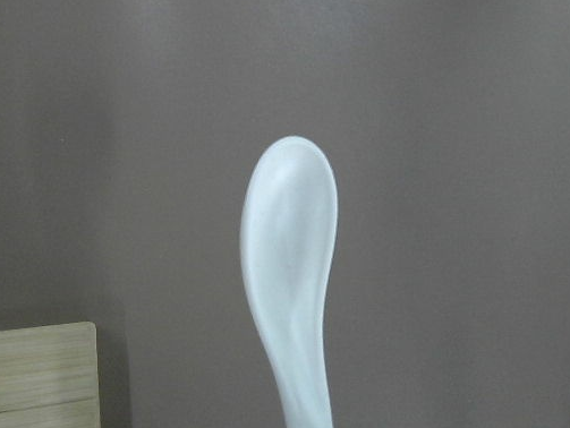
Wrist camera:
- closest to lens, point (354,9) or the spoon @ (289,251): the spoon @ (289,251)
- point (403,75) distance to camera: 33.3 centimetres
- depth at point (248,0): 31.4 centimetres
- deeper object, point (372,377) vs point (567,265): point (567,265)
- point (567,265)–the spoon @ (289,251) distance: 23.1 centimetres
- sensor-to-point (338,244) distance: 29.7 centimetres
- point (362,168) distance from viewpoint: 31.1 centimetres
- true distance point (372,377) to point (362,168): 11.8 centimetres
